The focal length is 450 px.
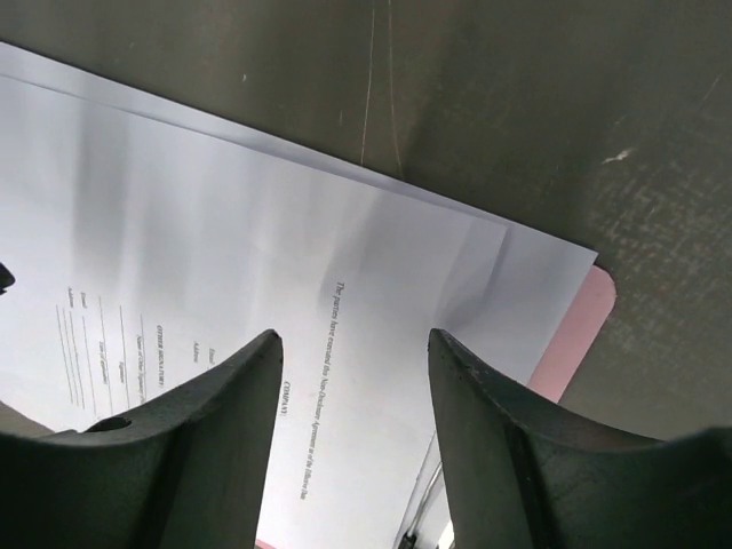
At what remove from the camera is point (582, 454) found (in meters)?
0.05

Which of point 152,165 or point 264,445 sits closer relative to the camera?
point 264,445

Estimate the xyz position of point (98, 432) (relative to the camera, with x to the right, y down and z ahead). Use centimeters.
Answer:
(-4.0, 2.3, 6.7)

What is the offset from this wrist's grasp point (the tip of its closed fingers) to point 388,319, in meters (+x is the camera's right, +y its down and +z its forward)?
(0.012, -0.005, 0.016)

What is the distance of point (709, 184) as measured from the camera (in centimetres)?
11.4

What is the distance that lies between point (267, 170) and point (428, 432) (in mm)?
118

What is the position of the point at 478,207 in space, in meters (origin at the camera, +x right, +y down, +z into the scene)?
(0.035, -0.022, 0.138)

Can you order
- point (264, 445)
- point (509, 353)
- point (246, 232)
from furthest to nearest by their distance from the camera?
point (246, 232), point (509, 353), point (264, 445)

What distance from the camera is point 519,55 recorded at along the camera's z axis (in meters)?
0.12

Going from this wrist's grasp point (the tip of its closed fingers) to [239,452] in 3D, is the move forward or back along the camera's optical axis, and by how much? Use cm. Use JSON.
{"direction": "back", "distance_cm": 5.4}

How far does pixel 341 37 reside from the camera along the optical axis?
0.437ft

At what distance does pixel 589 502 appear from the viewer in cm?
5.2

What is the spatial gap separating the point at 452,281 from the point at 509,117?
0.176 feet

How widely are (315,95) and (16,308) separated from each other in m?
0.23

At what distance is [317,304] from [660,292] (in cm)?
11.3

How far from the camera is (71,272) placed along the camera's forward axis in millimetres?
221

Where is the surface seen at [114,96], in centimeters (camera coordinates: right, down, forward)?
(-9.7, -7.0, 17.1)

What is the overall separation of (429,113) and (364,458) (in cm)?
14.4

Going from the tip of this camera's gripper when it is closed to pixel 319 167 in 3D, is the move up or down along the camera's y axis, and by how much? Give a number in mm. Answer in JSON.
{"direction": "up", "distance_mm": 58}

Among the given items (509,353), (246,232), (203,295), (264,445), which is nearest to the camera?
(264,445)

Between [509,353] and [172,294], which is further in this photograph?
[172,294]

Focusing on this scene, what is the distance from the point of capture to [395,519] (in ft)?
0.67

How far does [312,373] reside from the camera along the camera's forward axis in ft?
0.62

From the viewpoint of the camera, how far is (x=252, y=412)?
10.6 cm

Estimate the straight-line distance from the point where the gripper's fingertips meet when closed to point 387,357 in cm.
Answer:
2.7

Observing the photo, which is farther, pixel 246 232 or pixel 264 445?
pixel 246 232

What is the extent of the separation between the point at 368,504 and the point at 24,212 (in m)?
0.22
